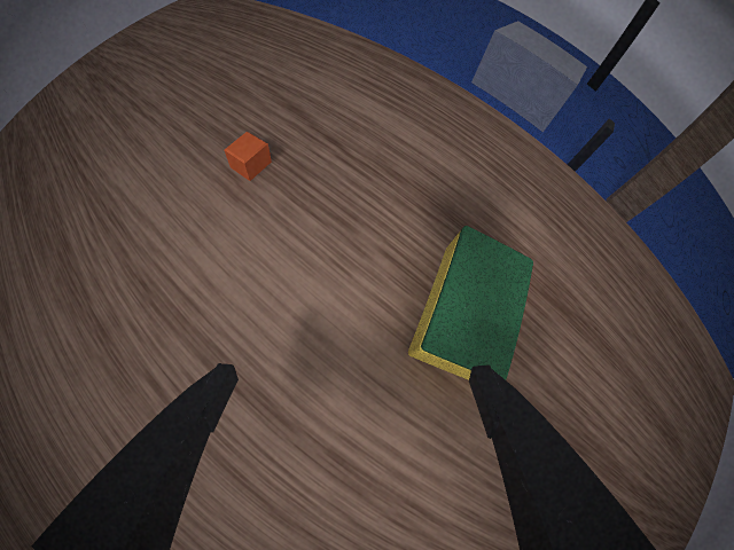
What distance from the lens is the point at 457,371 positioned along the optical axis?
0.640ft

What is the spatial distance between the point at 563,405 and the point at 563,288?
103 mm

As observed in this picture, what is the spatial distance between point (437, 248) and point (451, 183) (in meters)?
0.07

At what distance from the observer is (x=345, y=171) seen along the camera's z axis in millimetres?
256

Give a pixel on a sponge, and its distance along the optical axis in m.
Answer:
(474, 306), 0.186 m

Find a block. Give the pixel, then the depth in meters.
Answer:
[248,155], 0.220 meters

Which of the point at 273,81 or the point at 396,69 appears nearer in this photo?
the point at 273,81

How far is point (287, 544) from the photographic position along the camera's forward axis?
15.2cm

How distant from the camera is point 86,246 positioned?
20.3 cm

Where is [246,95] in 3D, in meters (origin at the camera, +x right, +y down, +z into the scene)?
(-0.128, -0.190, 0.280)

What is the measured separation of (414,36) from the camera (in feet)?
6.43

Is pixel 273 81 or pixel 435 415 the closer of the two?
pixel 435 415

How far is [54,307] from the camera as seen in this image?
0.18 meters

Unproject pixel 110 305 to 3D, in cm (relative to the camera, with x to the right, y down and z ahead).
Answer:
(-20.3, 2.4, 19.1)

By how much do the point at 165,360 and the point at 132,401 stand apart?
44 millimetres

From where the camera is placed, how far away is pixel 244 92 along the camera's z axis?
282 millimetres

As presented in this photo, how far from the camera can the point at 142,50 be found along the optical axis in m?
0.31

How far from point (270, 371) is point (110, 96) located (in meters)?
0.41
